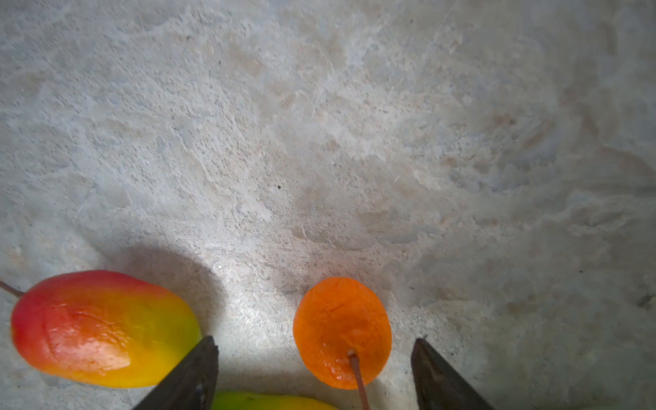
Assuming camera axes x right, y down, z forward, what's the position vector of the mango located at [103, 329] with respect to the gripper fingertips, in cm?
-10.0, -0.2, 1.4
